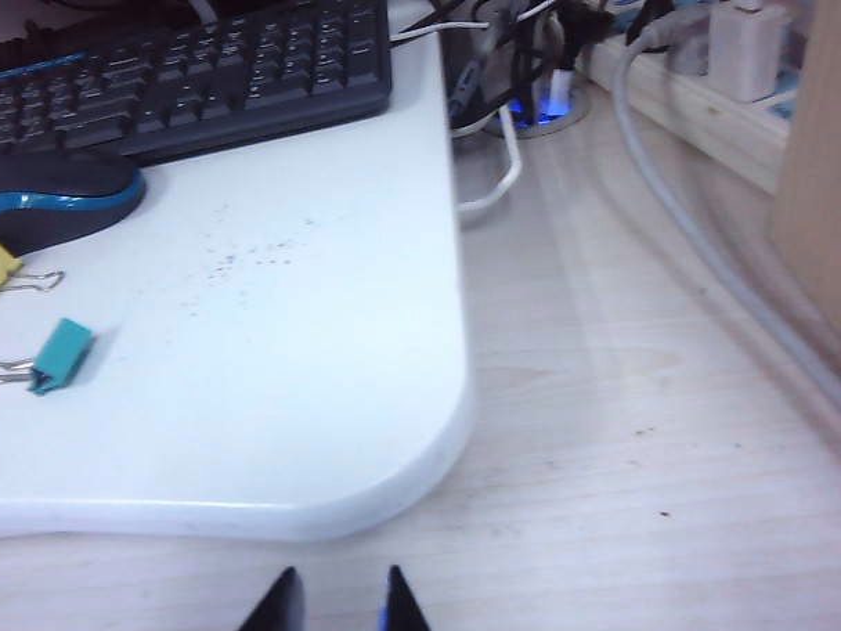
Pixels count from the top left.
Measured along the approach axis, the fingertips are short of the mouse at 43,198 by 22 centimetres.
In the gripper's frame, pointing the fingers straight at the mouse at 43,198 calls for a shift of 17 centimetres left and 2 centimetres down.
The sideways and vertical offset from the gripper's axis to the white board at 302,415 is 3 centimetres left and 5 centimetres down.
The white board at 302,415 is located 11 centimetres from the end effector's fingertips.
